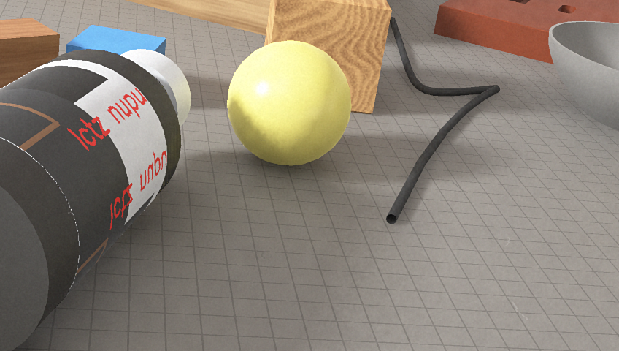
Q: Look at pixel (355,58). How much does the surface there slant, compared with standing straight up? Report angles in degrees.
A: 0°
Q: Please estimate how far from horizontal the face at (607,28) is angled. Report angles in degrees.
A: 78°
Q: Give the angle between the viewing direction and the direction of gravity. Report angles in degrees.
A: 67°
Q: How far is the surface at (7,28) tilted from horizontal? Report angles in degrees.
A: 0°
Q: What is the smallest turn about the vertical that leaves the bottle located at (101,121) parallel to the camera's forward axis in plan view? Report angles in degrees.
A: 8°
